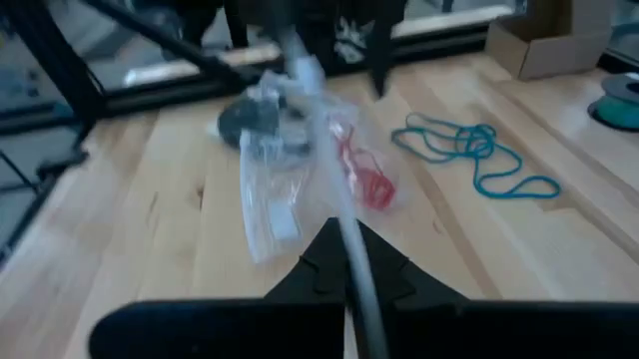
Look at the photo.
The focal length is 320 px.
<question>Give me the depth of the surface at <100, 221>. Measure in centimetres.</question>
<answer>Roughly 33.3 centimetres.</answer>
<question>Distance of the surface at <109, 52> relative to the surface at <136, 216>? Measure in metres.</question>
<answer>Around 3.165 metres, point to point.</answer>
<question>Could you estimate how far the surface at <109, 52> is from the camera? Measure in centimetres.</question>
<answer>That's 279.5 centimetres.</answer>
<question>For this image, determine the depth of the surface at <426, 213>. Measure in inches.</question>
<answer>Looks like 11.5 inches.</answer>
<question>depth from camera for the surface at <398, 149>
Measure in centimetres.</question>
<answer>The depth is 36.3 centimetres.</answer>
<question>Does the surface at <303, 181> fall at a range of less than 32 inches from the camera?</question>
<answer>Yes</answer>
